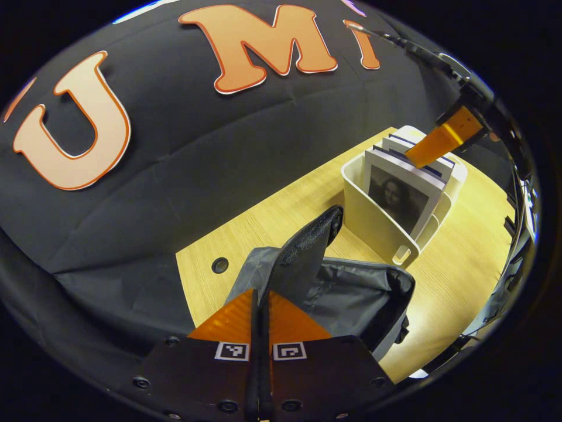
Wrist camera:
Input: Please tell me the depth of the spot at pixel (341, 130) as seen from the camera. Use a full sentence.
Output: The spot at pixel (341, 130) lies at roughly 61.1 centimeters from the camera.
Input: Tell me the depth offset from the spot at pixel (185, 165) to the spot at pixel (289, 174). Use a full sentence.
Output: The camera's distance to the spot at pixel (289, 174) is greater than its distance to the spot at pixel (185, 165) by 23.8 centimeters.
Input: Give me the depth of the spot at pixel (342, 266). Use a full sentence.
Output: The range from the camera to the spot at pixel (342, 266) is 37.8 centimeters.
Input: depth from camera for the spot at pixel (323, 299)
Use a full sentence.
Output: Looking through the camera, the spot at pixel (323, 299) is about 37.6 centimeters away.
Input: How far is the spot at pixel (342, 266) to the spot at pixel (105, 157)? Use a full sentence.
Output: A straight line from the spot at pixel (342, 266) to the spot at pixel (105, 157) would be 58.1 centimeters long.
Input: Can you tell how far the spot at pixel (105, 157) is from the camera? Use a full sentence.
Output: The z-distance from the camera to the spot at pixel (105, 157) is 24.6 centimeters.
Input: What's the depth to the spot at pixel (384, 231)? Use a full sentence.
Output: The distance between the lens and the spot at pixel (384, 231) is 35.1 centimeters.
